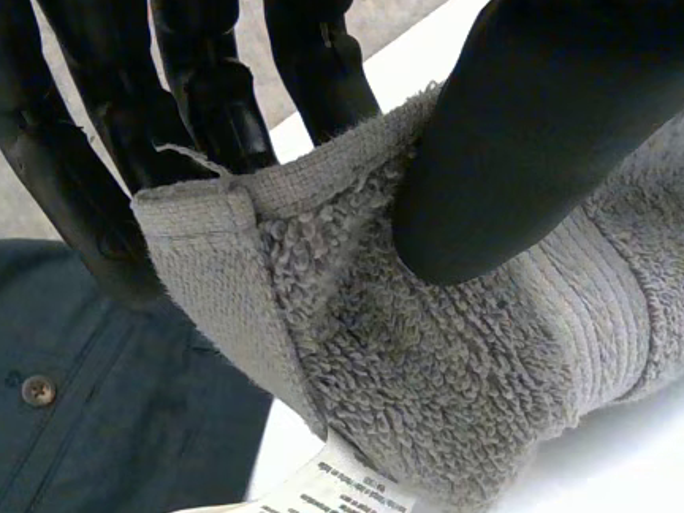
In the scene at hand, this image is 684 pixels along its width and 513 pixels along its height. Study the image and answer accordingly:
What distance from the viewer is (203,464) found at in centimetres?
30.3

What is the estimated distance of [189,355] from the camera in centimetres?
34.6

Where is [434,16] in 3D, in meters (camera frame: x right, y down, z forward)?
(0.099, -0.261, 0.713)

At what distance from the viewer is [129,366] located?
1.013 ft

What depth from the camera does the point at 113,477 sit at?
0.921ft

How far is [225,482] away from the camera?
297 mm

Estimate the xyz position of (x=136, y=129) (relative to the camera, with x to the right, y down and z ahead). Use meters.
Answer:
(-0.040, -0.025, 0.119)

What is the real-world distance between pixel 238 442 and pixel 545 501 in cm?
15.6

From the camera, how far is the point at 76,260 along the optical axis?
1.030 ft

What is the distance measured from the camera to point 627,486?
0.717ft

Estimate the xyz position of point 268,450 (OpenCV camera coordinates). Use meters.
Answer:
(-0.038, 0.100, 0.312)

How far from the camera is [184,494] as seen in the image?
0.288 meters

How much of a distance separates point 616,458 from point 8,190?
55.8cm

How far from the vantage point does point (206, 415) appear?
0.325 m

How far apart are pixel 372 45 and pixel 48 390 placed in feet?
1.816
